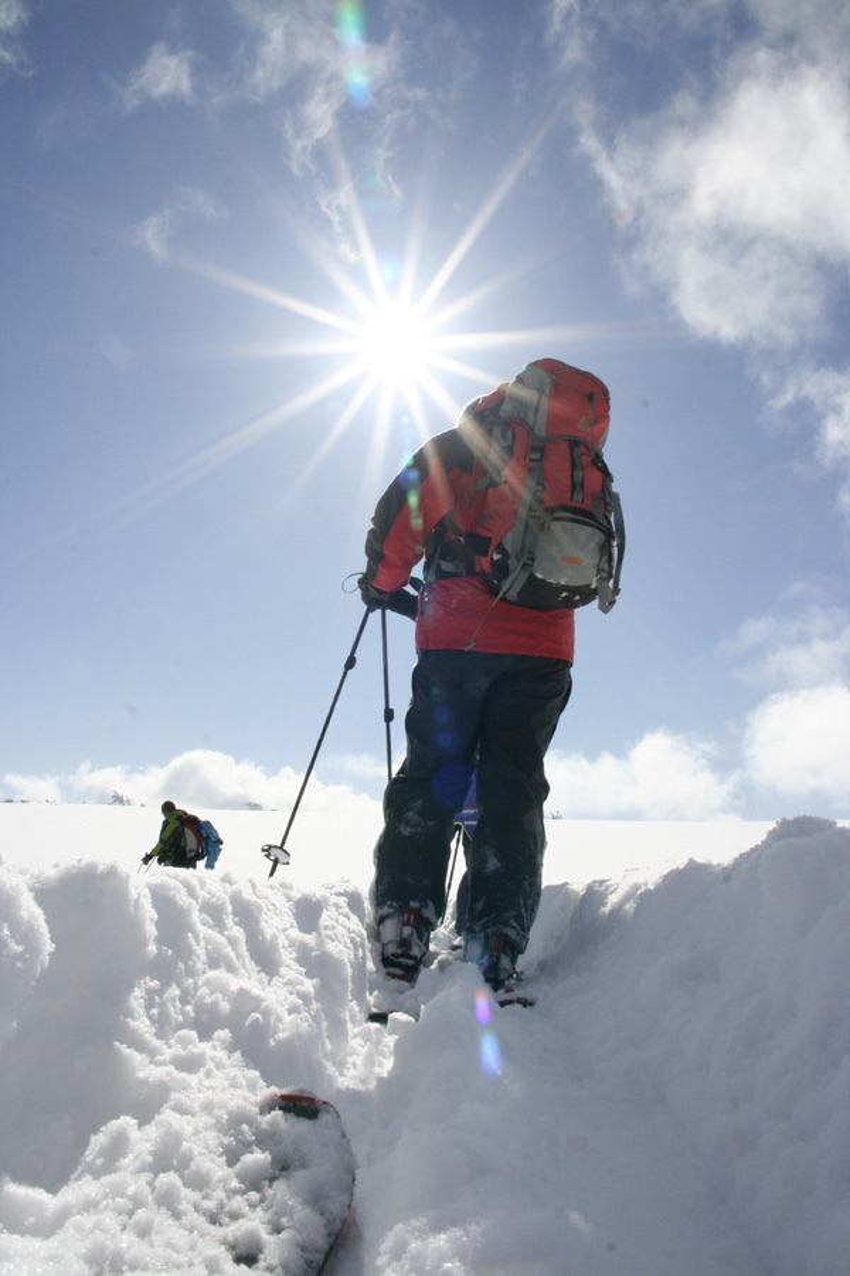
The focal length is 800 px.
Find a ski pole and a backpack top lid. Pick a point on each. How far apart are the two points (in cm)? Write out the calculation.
Ski pole: pixel (279, 849), depth ≈ 239.6 cm
Backpack top lid: pixel (557, 401), depth ≈ 193.0 cm
Gap across the image ≈ 142.0 cm
Depth gap = 239.6 - 193.0 = 46.6 cm
Distance = √(gap across the image² + depth gap²) = √(142.0² + 46.6²) = 149.5 cm
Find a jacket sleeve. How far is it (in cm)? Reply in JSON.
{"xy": [414, 509], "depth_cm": 201.9}
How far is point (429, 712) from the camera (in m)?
1.908
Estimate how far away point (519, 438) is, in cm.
187.9
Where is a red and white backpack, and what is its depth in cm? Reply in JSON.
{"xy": [543, 492], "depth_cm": 183.9}
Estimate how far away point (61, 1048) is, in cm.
95.8
